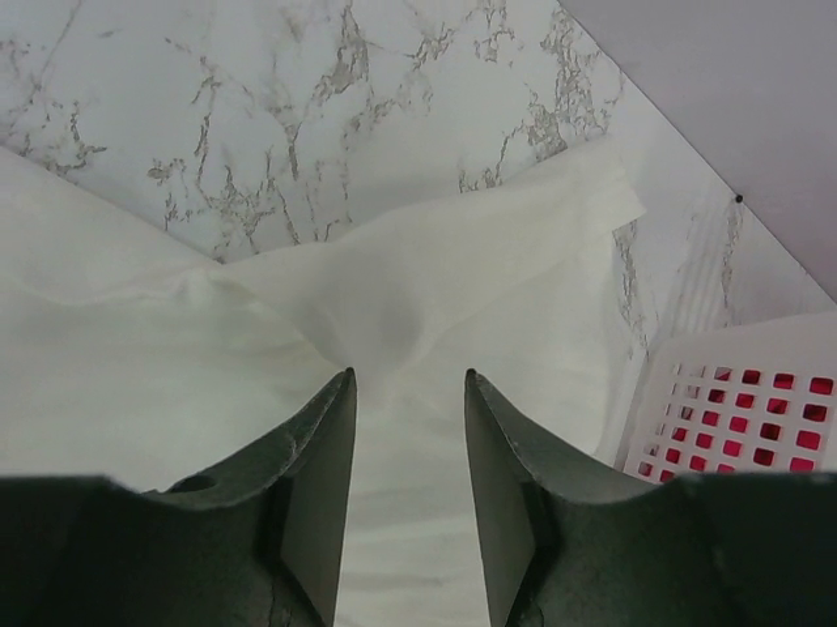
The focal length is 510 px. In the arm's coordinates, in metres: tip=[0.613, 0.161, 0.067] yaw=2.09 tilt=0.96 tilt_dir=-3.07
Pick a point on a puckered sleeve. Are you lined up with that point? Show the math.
Puckered sleeve: pixel (432, 261)
Going straight down, the gripper lands at: (346, 369)
Gap right in the image ~ 0.036 m
Gap up in the image ~ 0.041 m
Image right, in the arm's axes = (cos(yaw), sin(yaw)) = (cos(2.09), sin(2.09)) = (-0.496, 0.868)
Image up, in the arm's axes = (-sin(yaw), cos(yaw)) = (-0.868, -0.496)
Move = gap right * image right + gap up * image up = 0.036 * (-0.496, 0.868) + 0.041 * (-0.868, -0.496) = (-0.053, 0.011) m
New position = tip + move = (0.613, 0.161) + (-0.053, 0.011) = (0.560, 0.172) m
Distance to move = sqrt((-0.053)**2 + 0.011**2) = 0.054 m
Lined up (within 0.02 m)? 0.054 >= 0.02, so no
